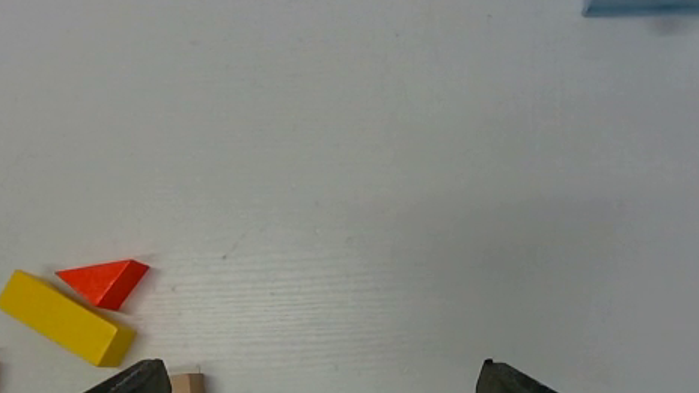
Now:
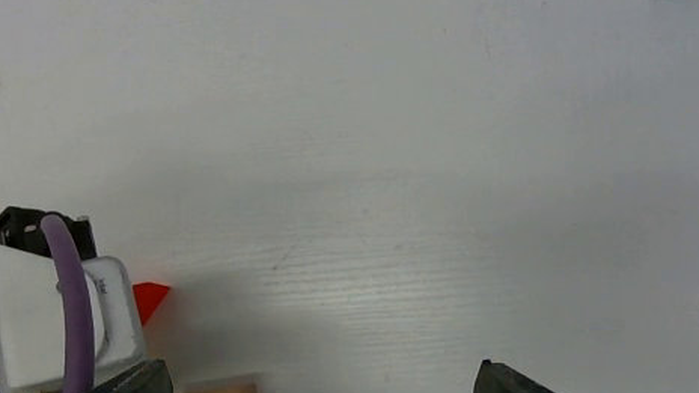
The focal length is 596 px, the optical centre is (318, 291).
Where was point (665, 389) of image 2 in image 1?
[591, 377]
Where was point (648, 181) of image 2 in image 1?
[579, 187]
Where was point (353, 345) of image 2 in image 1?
[303, 335]
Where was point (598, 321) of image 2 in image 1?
[534, 314]
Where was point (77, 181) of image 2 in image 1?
[12, 160]
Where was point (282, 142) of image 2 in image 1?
[234, 131]
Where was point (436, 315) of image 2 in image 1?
[384, 306]
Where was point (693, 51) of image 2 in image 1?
[619, 72]
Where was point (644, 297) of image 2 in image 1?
[574, 293]
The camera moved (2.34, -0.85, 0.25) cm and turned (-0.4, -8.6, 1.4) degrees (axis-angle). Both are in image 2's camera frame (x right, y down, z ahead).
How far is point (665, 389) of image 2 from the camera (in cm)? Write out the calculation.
Match in image 1: (591, 377)
Lens distortion: small
Without the rotation = (591, 377) rotated by (0.4, 8.6, -1.4) degrees = (710, 372)
Disparity in x = 710 − 665 = 45 px
Pixels from centre = 710 − 318 = 392 px
Depth = (focal length × move right − pixels from centre × move ahead) / disparity = (596 × 2.34 − 392 × 0.25) / 45 = (1394.64 − 98) / 45 = 1296.64 / 45 = 28.8 cm
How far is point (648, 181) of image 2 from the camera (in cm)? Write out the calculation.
Match in image 1: (579, 187)
Lens distortion: small
Without the rotation = (579, 187) rotated by (0.4, 8.6, -1.4) degrees = (691, 166)
Disparity in x = 691 − 648 = 43 px
Pixels from centre = 691 − 318 = 373 px
Depth = (focal length × move right − pixels from centre × move ahead) / disparity = (596 × 2.34 − 373 × 0.25) / 43 = (1394.64 − 93.25) / 43 = 1301.39 / 43 = 30.3 cm
